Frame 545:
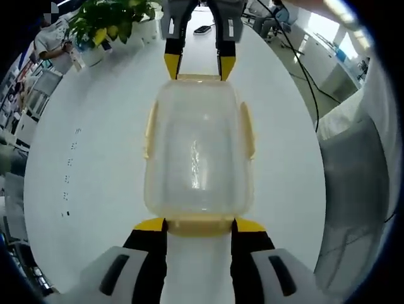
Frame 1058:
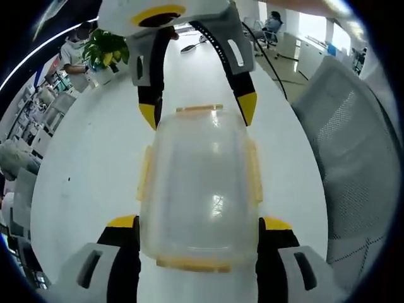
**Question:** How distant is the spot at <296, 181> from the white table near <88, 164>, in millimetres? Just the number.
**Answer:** 439

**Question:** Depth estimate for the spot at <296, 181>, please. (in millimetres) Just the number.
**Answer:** 166

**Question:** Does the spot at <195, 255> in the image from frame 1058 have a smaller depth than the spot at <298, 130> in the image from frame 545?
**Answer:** yes

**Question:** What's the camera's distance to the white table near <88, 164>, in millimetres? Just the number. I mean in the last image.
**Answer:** 249

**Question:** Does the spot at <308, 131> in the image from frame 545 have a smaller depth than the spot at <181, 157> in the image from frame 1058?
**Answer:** no

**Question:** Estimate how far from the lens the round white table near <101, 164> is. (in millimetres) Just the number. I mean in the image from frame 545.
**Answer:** 209

